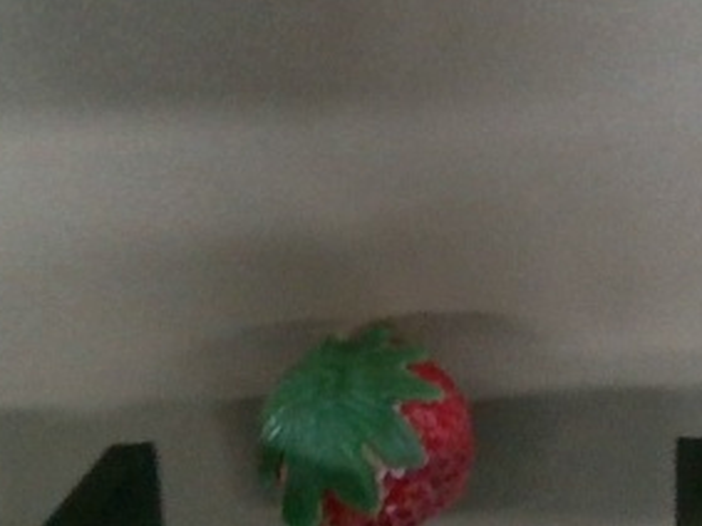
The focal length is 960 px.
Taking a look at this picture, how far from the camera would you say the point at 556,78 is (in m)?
0.138

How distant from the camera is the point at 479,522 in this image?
0.173 m

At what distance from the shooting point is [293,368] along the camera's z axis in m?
0.159

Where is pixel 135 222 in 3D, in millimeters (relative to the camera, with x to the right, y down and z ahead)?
(-32, -7, 152)

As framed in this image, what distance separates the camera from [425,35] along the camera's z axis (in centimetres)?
13.8

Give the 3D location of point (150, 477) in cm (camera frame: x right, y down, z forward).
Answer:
(-3.1, 3.3, 16.1)

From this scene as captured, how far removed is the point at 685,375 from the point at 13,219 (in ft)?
0.360

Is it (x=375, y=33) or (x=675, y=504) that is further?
(x=675, y=504)

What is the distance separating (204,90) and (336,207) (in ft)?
0.086

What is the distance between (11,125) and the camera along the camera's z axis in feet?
0.482

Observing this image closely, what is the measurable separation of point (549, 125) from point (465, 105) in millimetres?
13

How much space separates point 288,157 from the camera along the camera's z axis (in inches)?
5.78

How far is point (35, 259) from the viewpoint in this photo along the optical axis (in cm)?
15.6

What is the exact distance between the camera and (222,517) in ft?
0.576

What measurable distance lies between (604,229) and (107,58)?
0.259 feet

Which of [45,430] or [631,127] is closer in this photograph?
[631,127]

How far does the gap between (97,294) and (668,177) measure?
9.1 cm

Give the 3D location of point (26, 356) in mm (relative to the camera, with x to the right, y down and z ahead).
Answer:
(-51, 14, 163)

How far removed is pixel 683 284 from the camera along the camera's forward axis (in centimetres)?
15.1
